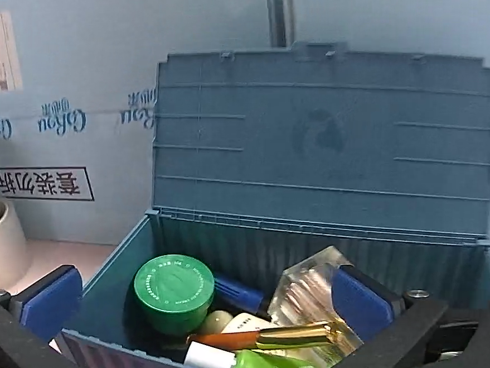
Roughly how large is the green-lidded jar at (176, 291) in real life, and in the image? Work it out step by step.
Actual size ≈ 5.1 cm
Endpoints: (156, 257), (198, 327)
Size in pixels = √((198 − 156)² + (327 − 257)²) = 82 px
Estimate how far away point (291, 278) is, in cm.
20.3
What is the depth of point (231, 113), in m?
0.242
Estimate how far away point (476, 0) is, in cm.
19.6
